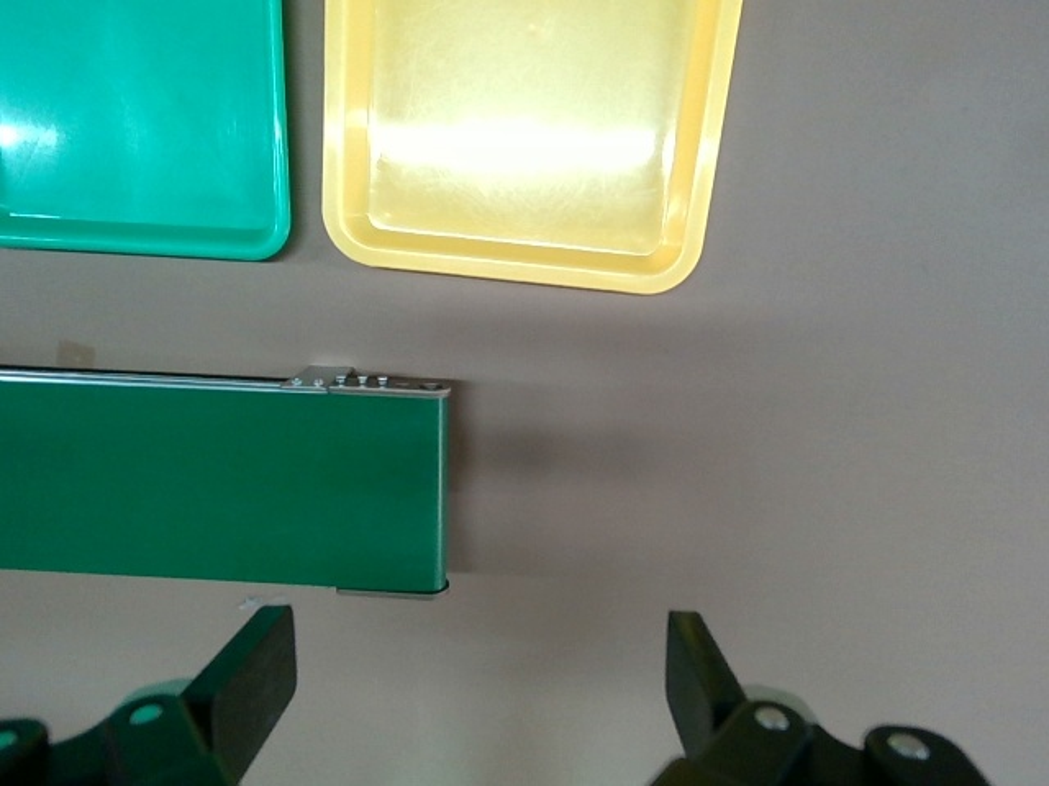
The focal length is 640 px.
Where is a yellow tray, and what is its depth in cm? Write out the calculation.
Position in the image: (518, 140)
Opposite edges: (326, 140), (717, 147)
Apparent size = √((717 - 326)² + (147 - 140)²) = 391 px
True size ≈ 26.4 cm
Distance = focal length × true size / apparent size = 640 × 26.4 / 391 = 43.2 cm
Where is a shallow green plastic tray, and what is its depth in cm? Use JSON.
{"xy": [143, 138], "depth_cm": 45.4}
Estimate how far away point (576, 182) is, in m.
0.456
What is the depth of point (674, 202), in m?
0.453
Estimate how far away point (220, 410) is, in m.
0.435
